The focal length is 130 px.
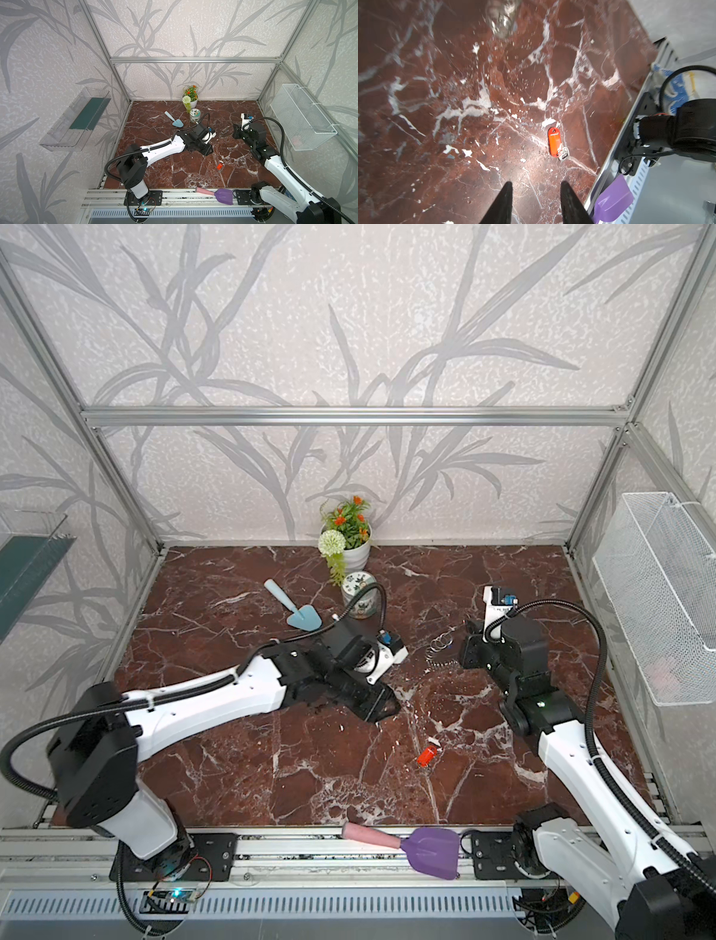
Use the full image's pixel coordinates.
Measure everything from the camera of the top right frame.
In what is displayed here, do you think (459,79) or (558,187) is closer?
(459,79)

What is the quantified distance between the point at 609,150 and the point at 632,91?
160 millimetres

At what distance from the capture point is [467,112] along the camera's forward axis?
0.189 m

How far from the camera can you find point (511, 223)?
0.649 ft

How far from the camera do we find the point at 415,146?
0.163 meters

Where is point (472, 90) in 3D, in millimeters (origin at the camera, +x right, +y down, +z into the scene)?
(-95, -29, 193)

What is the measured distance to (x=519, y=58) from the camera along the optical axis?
227mm

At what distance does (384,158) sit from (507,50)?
20.4 cm

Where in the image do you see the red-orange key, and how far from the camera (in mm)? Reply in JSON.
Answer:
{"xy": [554, 142], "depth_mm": 234}

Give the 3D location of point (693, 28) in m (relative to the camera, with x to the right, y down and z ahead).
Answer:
(0.442, -0.221, 0.378)

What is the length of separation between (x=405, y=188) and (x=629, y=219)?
0.408 metres

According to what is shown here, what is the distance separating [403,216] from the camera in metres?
0.153

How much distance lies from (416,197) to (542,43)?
28.0 cm

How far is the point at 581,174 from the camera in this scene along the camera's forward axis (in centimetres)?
25.4

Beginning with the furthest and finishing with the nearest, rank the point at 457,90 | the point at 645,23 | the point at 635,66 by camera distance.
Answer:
the point at 645,23 → the point at 635,66 → the point at 457,90

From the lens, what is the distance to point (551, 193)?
0.227 meters

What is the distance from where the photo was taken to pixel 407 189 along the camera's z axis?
6.15 inches

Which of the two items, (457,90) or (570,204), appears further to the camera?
(457,90)
